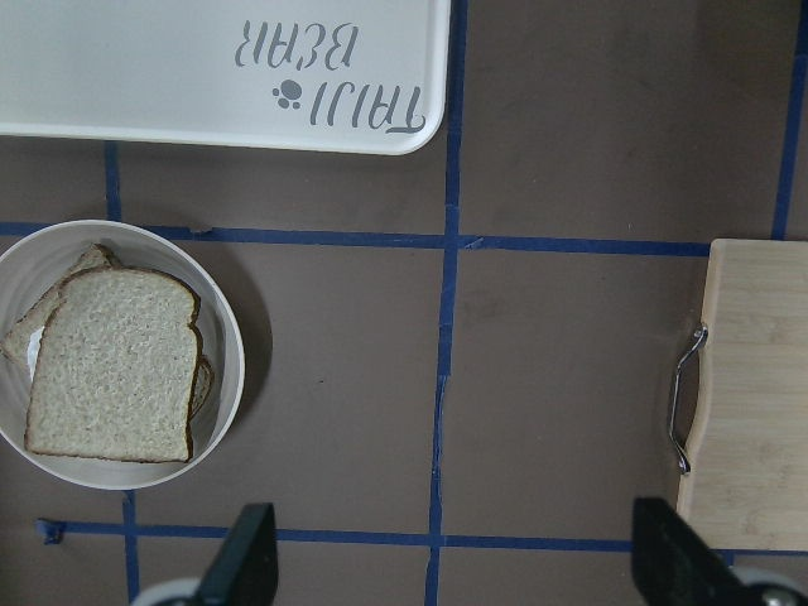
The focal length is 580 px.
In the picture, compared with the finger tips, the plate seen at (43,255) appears higher.
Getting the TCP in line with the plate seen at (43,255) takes 27.1 cm to the left and 6.8 cm up.
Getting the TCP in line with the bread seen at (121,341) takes 20.9 cm to the left and 1.0 cm up.
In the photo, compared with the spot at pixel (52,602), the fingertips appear higher.
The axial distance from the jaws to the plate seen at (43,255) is 26.2 cm.
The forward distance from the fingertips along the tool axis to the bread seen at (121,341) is 24.4 cm.
